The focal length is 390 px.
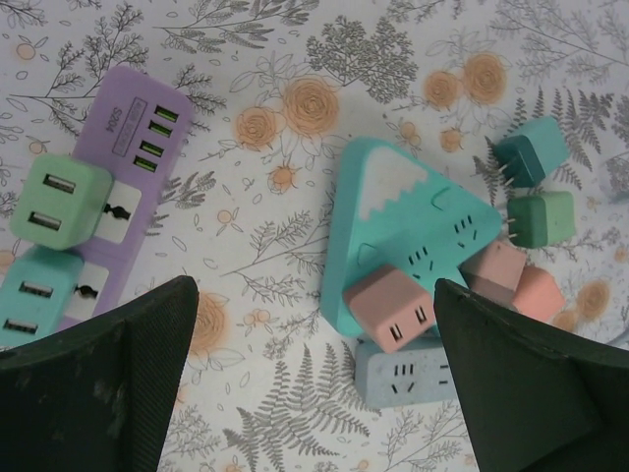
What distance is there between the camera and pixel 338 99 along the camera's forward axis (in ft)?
0.910

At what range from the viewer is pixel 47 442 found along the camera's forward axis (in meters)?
0.069

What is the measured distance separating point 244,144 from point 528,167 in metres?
0.218

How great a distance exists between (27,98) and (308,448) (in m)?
0.312

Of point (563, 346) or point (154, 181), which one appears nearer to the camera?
point (563, 346)

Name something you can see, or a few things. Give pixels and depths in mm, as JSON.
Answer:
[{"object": "power strip", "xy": [133, 112], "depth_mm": 215}, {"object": "plug", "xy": [390, 310], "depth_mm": 223}, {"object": "triangular socket", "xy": [393, 210], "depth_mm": 252}, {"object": "socket block", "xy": [403, 376], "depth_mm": 289}]

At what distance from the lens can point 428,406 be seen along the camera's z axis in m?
0.332

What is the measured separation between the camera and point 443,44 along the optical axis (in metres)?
0.294

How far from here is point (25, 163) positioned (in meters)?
0.230

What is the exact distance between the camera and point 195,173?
258mm

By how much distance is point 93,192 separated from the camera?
0.182 meters

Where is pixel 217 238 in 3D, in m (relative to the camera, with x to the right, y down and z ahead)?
(-0.064, 0.001, 0.267)

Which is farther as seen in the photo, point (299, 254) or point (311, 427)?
point (311, 427)

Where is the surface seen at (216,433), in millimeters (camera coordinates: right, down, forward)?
(-70, 146, 284)

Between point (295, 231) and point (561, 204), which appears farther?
point (561, 204)

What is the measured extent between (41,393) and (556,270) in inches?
15.57

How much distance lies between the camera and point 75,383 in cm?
7.5

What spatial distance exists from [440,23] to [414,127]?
81mm
